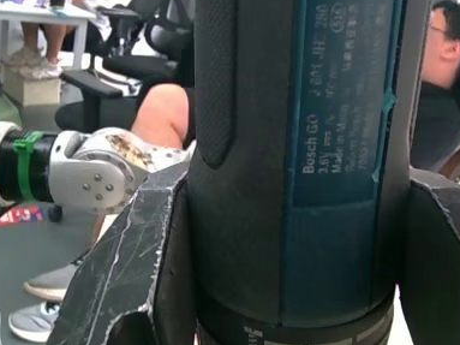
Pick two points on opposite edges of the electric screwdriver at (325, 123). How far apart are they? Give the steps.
Physical size: about 3.1 cm
Opposite edges: (197, 121), (409, 125)
Size in the image = sqrt((409 - 197)^2 + (125 - 121)^2) = 212 px
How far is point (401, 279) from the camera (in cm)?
8.4
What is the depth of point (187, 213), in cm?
8.1
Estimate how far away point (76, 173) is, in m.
0.351
